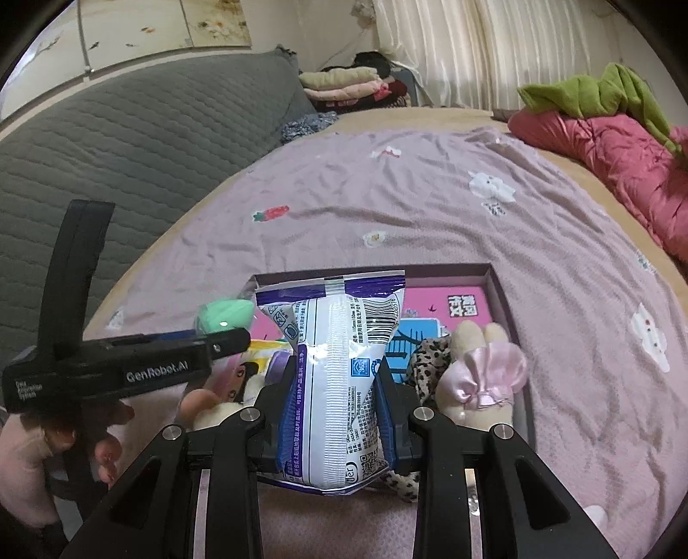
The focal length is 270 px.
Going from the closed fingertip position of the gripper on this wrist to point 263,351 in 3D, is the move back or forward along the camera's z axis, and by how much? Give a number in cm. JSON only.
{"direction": "forward", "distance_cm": 12.7}

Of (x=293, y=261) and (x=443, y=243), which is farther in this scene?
(x=293, y=261)

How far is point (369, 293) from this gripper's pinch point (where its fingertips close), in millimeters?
40

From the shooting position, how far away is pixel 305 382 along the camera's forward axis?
101mm

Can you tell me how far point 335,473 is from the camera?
8.5cm

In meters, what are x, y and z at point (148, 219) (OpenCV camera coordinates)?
(-0.513, -0.201, 0.560)

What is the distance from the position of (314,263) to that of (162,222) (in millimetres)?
537

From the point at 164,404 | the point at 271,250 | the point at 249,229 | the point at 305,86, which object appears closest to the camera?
the point at 164,404

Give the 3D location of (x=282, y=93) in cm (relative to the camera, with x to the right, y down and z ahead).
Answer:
(-30.6, -107.6, 110.1)

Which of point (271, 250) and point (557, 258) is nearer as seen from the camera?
point (557, 258)

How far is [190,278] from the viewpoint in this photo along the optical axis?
1.331 ft

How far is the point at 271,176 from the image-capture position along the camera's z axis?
2.120 ft

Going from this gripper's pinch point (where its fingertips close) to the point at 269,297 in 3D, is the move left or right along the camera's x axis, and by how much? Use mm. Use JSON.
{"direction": "left", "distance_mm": 37}

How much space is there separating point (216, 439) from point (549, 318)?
0.982 ft

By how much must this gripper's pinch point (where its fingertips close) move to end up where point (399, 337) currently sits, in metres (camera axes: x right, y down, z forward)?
(0.058, 0.006, 0.126)

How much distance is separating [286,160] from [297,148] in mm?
121

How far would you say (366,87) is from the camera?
4.232 feet

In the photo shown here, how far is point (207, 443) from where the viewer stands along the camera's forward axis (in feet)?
0.209

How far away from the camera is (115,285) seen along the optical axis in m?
0.461

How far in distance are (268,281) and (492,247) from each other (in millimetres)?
298

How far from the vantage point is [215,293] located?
0.365 m

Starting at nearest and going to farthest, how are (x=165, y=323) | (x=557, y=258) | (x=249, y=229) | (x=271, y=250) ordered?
(x=557, y=258) → (x=165, y=323) → (x=271, y=250) → (x=249, y=229)

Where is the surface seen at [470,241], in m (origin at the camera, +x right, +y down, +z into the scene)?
(0.174, -0.072, 0.319)

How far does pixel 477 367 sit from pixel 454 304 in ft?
0.505

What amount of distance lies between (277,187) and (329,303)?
0.547 meters

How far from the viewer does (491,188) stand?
403mm

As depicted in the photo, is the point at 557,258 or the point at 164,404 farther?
the point at 557,258
